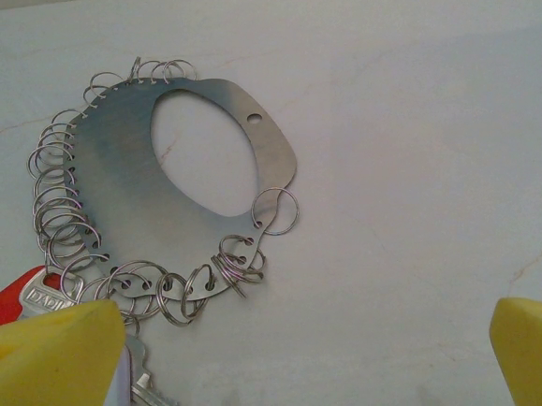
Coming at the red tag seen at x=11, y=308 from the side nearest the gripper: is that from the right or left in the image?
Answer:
right
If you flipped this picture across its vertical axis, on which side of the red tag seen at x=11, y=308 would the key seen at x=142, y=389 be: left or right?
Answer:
left
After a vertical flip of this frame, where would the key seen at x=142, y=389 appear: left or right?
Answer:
left
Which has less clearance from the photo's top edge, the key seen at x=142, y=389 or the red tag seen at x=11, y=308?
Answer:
the red tag
